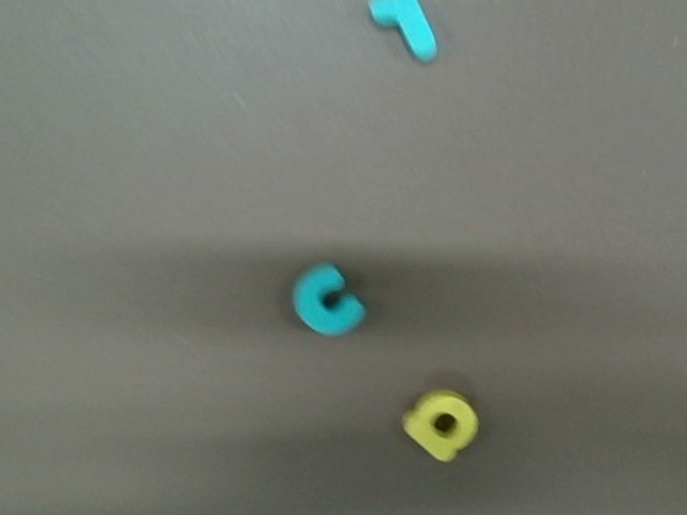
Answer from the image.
(1) Seen from the camera, which is farther off, point (328, 2) or point (478, 482)?
Solution: point (478, 482)
(2) So how far away from us is point (105, 25) in this picture (cm)?
Solution: 24.5 cm
(3) How distant is point (275, 416) from point (659, 39) (cm)?
Solution: 21.1 cm
(4) How much distance separates the camera from point (659, 39) (cm)?
Solution: 25.5 cm
(5) Along the viewing direction, how far away is point (275, 416) (cm)?
Solution: 27.6 cm
(6) please estimate depth for point (257, 262)
In cm, please.
Solution: 26.4 cm
